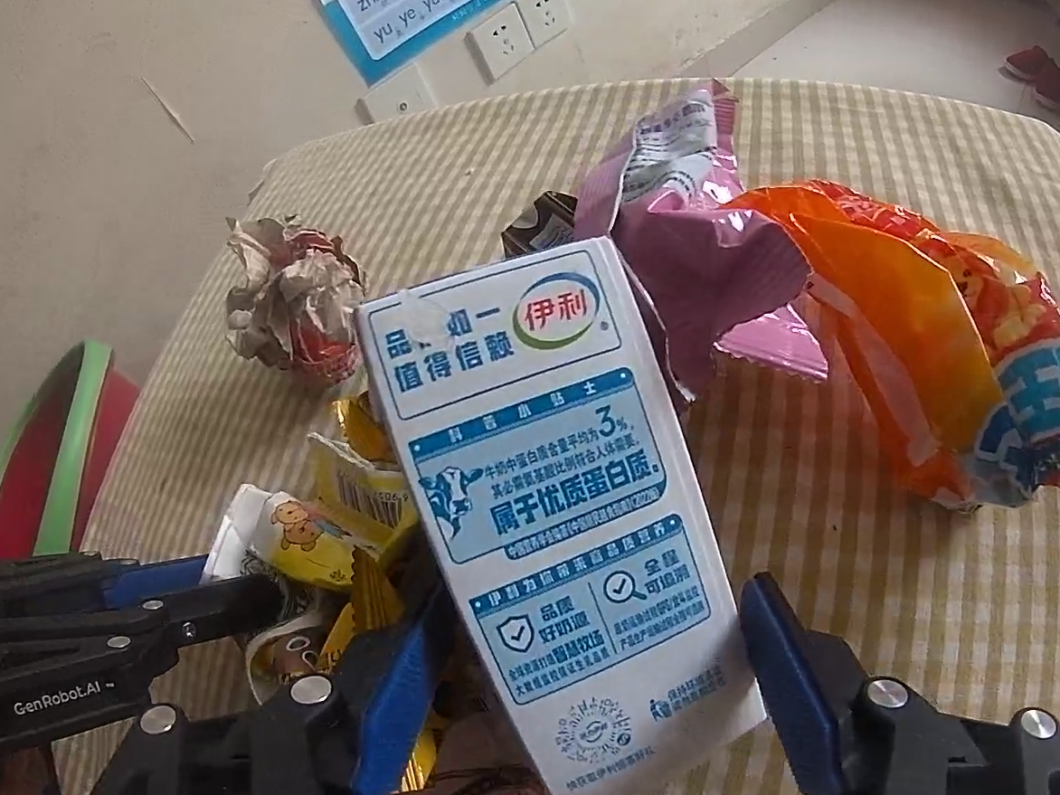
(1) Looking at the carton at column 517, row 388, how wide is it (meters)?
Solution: ~0.049 meters.
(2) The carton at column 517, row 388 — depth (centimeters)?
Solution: ~9.3 centimeters.
